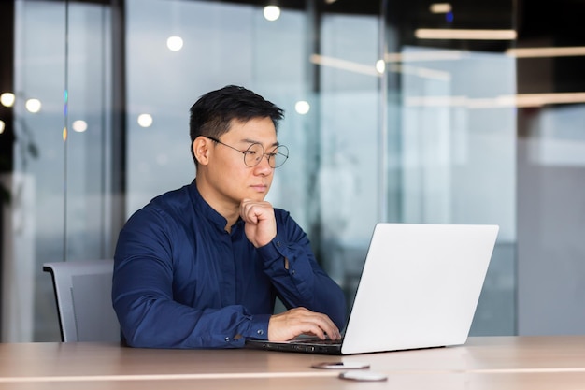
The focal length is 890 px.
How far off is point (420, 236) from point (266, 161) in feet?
2.79

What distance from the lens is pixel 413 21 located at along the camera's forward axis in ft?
18.2

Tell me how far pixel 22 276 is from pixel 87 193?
58 centimetres

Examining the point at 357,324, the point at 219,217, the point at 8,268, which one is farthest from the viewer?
the point at 8,268

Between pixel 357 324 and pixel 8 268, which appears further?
pixel 8 268

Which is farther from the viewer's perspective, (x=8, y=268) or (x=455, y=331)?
(x=8, y=268)

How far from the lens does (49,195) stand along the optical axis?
5.01 metres

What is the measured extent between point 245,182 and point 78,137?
2.63 meters

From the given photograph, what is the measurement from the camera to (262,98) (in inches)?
107

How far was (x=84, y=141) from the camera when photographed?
5.04 m

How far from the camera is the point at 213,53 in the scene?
525 centimetres

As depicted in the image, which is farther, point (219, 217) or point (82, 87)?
point (82, 87)

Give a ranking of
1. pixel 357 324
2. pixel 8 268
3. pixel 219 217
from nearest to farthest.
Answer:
1. pixel 357 324
2. pixel 219 217
3. pixel 8 268

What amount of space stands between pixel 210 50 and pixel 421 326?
3.48 m

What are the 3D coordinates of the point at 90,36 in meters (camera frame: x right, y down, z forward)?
(-1.15, -0.90, 5.07)

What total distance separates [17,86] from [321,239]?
1.96 m

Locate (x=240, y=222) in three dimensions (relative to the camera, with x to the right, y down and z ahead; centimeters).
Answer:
(-16, 8, 273)

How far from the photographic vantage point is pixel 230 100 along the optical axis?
269 cm

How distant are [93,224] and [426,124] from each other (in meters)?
2.09

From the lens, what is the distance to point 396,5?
218 inches

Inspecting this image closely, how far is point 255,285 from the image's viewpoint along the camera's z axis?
2711mm

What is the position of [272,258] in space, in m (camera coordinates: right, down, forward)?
(-0.06, 0.18, 2.58)

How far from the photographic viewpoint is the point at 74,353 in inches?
80.7
